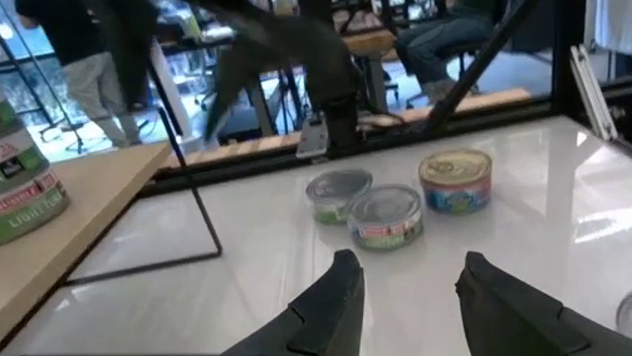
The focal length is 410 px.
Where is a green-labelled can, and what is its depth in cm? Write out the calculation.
Location: (0, 219)
Edges: (3, 195), (21, 234)
Size in the image = sqrt((21 - 3)^2 + (234 - 195)^2) = 43 px
True size ≈ 2.7 cm
Depth = focal length * true size / size in the image = 410 * 2.7 / 43 = 25.7 cm
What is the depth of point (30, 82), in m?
3.579
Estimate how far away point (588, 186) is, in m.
0.467
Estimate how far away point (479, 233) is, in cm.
42.8
